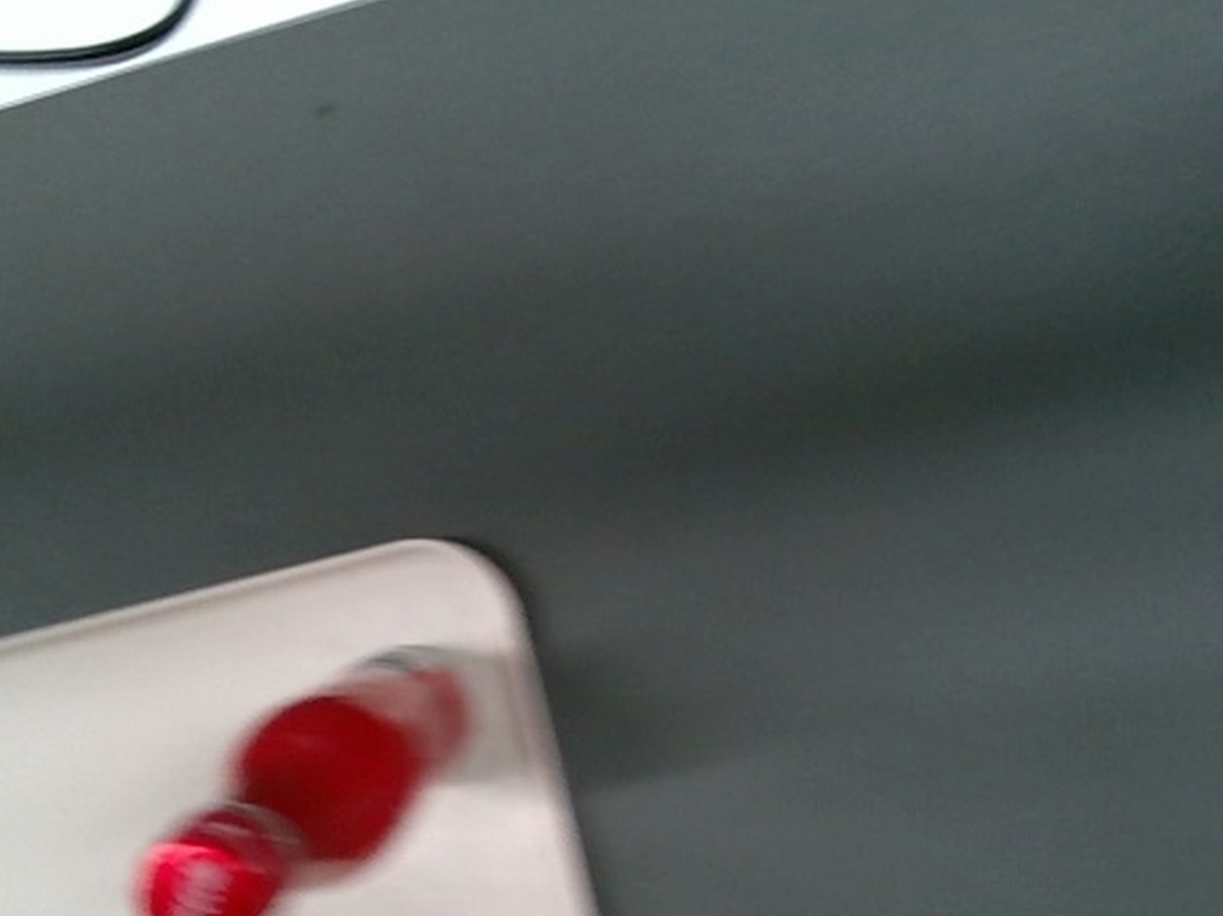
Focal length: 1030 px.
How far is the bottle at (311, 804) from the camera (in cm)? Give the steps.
Real size ≈ 4.1 cm
Edges: (246, 739), (365, 858)
Size in pixels = √((365 − 246)² + (858 − 739)²) = 168 px
Depth = focal length × real size ÷ size in pixels = 1030 × 4.1 ÷ 168 = 25.1 cm
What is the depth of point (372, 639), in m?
0.386
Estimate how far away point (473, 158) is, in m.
0.375
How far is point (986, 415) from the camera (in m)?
0.371
